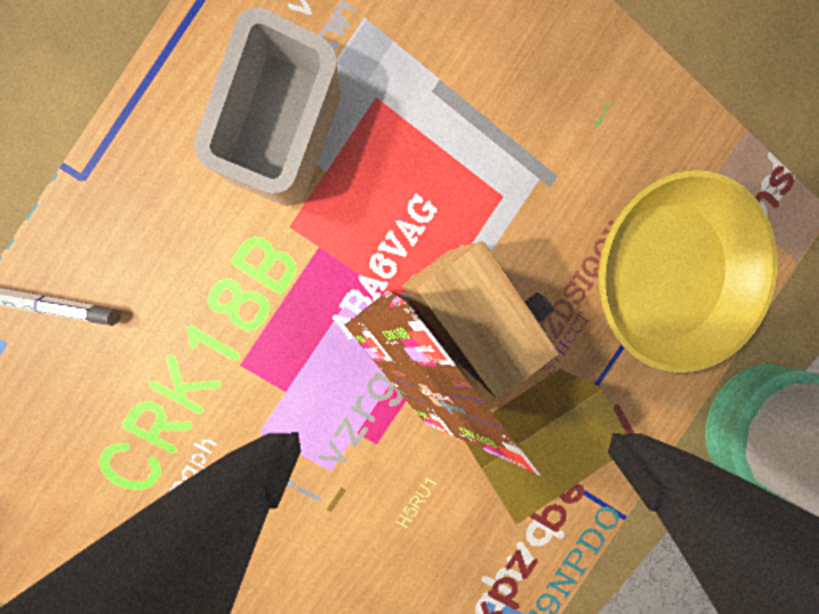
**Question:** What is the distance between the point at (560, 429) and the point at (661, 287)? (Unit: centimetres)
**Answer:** 11.8

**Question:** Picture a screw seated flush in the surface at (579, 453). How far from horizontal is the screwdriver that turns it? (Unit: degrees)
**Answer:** 90

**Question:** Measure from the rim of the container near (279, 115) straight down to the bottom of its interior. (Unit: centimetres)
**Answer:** 2.2

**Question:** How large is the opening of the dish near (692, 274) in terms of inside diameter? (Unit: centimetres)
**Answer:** 11.1

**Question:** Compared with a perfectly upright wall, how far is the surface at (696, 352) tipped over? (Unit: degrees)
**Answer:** 36

